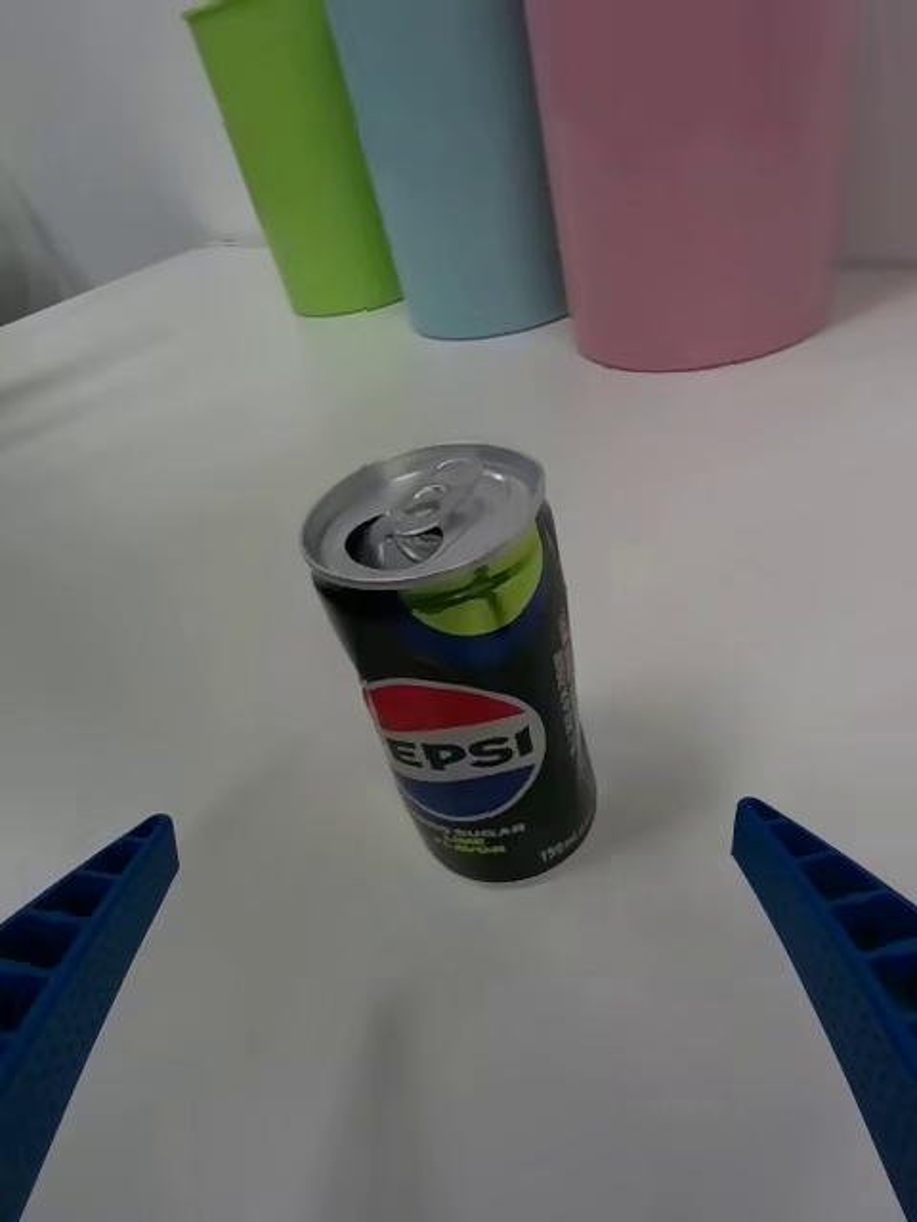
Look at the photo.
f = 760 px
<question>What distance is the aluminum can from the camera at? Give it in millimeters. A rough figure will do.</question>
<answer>148 mm</answer>
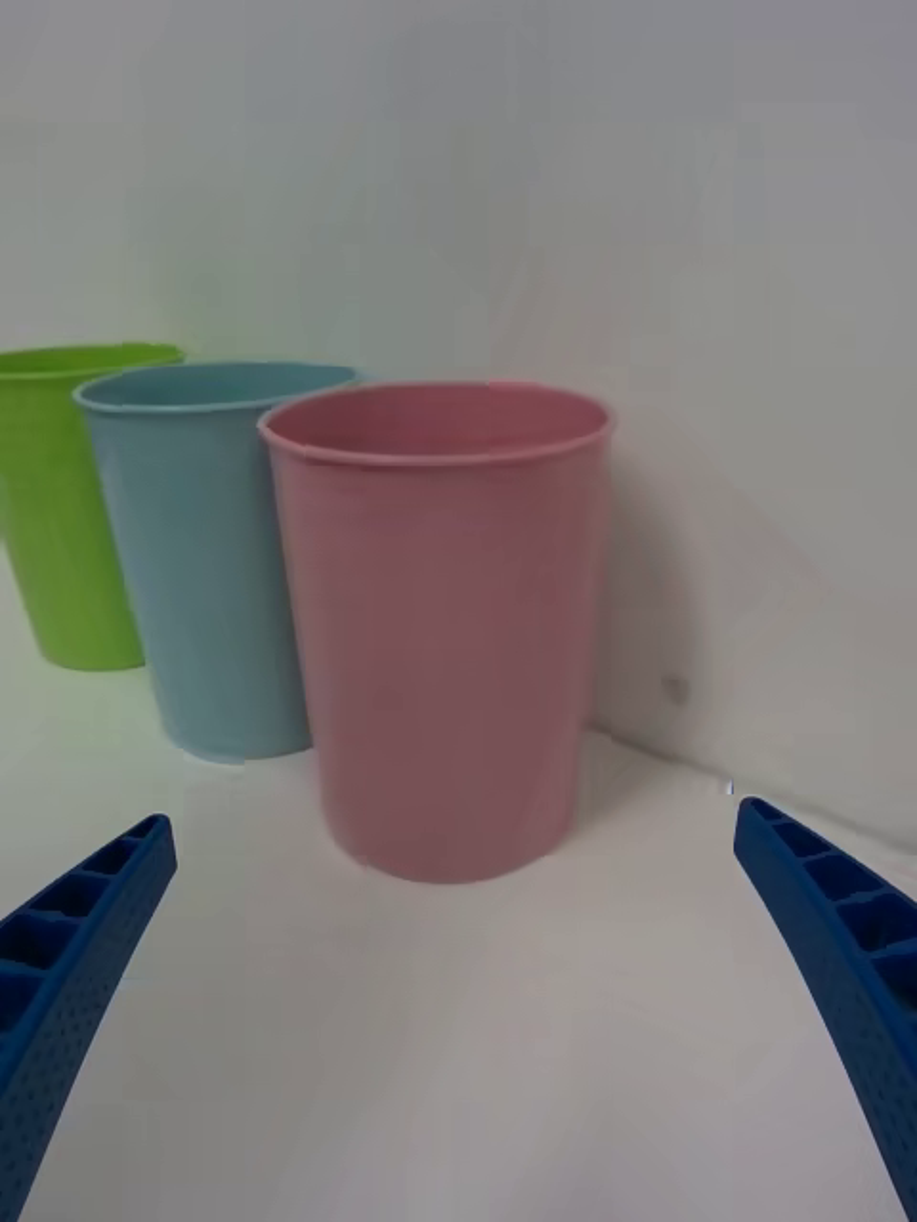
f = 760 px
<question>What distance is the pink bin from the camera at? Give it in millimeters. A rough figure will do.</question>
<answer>321 mm</answer>
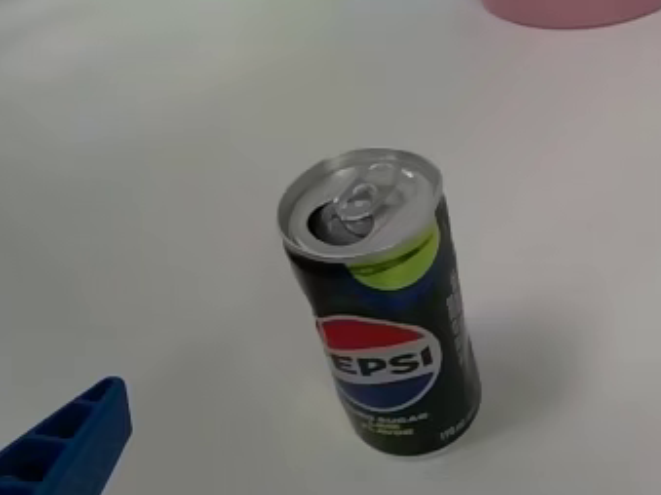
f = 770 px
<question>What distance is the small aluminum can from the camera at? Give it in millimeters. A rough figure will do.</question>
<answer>226 mm</answer>
